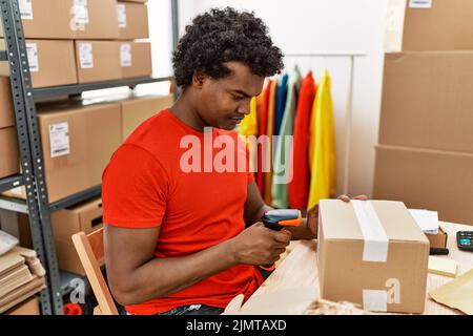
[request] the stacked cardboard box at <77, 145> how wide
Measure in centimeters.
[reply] Just about 40.1 centimeters.
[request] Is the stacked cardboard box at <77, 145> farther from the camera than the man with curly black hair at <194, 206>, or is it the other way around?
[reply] The stacked cardboard box is further away.
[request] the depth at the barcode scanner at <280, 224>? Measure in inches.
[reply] About 67.7 inches from the camera.
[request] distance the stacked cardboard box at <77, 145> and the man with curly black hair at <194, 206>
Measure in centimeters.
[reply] About 93.2 centimeters apart.
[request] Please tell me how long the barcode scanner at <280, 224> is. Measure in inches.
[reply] I make the barcode scanner at <280, 224> about 6.4 inches.
